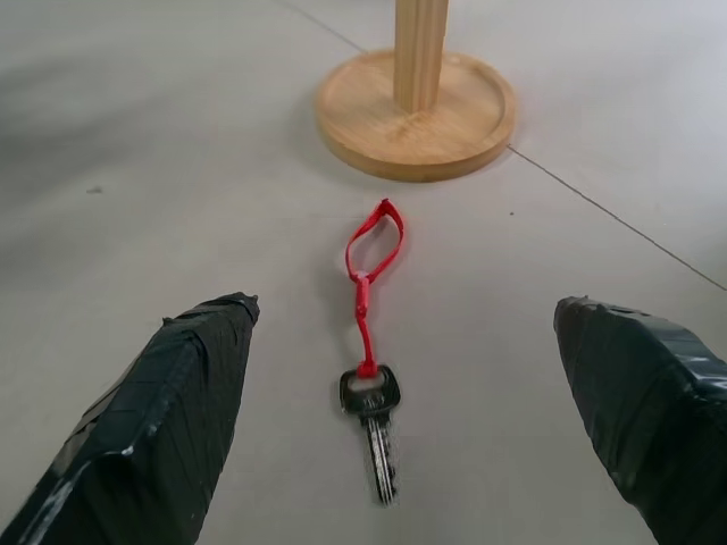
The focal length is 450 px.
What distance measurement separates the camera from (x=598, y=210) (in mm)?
235

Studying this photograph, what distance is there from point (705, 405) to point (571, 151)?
23.4cm

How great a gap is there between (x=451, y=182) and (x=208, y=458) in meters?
0.21

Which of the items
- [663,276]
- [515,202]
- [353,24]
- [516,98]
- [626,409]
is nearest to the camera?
[626,409]

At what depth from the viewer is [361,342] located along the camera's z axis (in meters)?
0.20

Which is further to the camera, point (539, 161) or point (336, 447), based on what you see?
point (539, 161)

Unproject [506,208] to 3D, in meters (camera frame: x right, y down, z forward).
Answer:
(0.079, -0.034, 0.240)

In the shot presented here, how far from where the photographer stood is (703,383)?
2.39 inches

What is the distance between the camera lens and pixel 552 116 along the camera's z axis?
280 millimetres

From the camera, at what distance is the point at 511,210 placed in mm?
239

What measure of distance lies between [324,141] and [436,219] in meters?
0.09

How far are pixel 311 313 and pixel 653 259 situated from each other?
0.550 ft

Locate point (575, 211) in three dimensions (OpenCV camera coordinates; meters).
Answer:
(0.115, -0.032, 0.236)

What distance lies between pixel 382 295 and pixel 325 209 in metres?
0.06

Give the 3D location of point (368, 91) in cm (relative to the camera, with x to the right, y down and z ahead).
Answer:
(0.6, -11.7, 28.8)

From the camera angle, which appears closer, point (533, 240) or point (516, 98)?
point (533, 240)

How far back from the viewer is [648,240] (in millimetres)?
223

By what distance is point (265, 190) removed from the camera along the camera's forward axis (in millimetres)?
253

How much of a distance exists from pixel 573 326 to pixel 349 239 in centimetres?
14.8

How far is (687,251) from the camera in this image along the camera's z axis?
218 mm

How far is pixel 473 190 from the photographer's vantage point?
0.820ft

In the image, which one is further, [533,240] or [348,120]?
[348,120]

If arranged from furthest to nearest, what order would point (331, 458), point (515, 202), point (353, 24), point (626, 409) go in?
point (353, 24) → point (515, 202) → point (331, 458) → point (626, 409)
